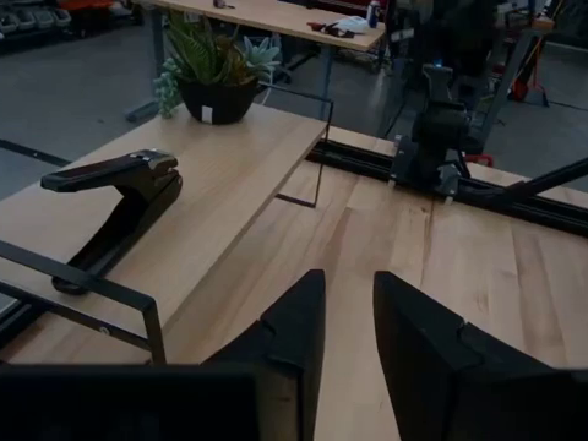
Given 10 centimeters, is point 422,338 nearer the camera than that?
yes
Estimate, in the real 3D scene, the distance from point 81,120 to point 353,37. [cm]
It's about 202.6 centimeters.
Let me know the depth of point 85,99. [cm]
Depth: 325.2 centimeters.
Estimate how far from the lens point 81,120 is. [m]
2.955 meters from the camera.
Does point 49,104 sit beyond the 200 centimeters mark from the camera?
yes
